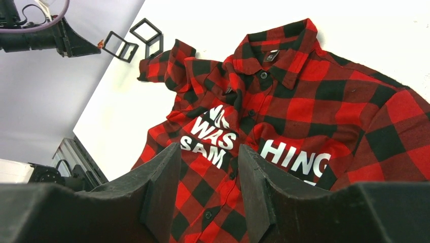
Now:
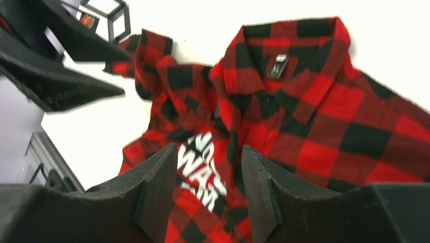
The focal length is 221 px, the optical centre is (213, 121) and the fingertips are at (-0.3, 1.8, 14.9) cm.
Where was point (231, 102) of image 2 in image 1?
[238, 76]
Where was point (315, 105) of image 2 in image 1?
[297, 73]
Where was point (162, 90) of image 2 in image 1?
[186, 81]
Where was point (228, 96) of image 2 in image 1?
[236, 73]
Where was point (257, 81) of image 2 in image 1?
[257, 65]
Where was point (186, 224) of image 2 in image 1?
[197, 184]
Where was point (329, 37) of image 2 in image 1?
[303, 30]
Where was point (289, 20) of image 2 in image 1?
[278, 27]
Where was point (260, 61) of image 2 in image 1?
[260, 55]
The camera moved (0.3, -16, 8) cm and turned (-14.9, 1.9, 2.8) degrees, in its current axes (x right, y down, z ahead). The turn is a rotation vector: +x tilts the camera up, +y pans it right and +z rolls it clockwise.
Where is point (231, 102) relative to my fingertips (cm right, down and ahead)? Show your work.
Match in image 1: (238, 76)
Lens distortion: small
With the camera's turn undone = (238, 76) rotated by (14.9, -1.9, -2.8) degrees = (229, 10)
Disparity in y = 10 - 102 = -92 px
Pixels from centre = 10 - 121 = -111 px
Depth = (focal length * move down - pixels from centre * move ahead) / disparity = (221 * (-16) - (-111) * 8) / (-92) = (-3536 - (-888)) / (-92) = -2648 / (-92) = 28.8 cm
Right of the camera = (x - centre x) * depth / focal length = (231 - 213) * 28.8 / 221 = 2.3 cm
Down from the camera = (y - centre y) * depth / focal length = (102 - 121) * 28.8 / 221 = -2.5 cm
Offset = (right, down, depth) - fingertips = (2.3, -2.5, 28.8) - (-0.3, 1.8, 14.9) = (2.6, -4.3, 13.9) cm
Between the fingers? no
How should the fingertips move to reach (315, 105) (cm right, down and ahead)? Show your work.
Match in image 1: (297, 73)
Lens distortion: small
With the camera's turn undone = (297, 73) rotated by (14.9, -1.9, -2.8) degrees = (292, 4)
Disparity in y = 4 - 105 = -101 px
Pixels from centre = 4 - 121 = -117 px
Depth = (focal length * move down - pixels from centre * move ahead) / disparity = (221 * (-16) - (-117) * 8) / (-101) = (-3536 - (-936)) / (-101) = -2600 / (-101) = 25.7 cm
Right of the camera: about 12.0 cm
Down from the camera: about -1.8 cm
Offset = (right, down, depth) - fingertips = (12.0, -1.8, 25.7) - (-0.3, 1.8, 14.9) = (12.3, -3.6, 10.8) cm
Between the fingers? no
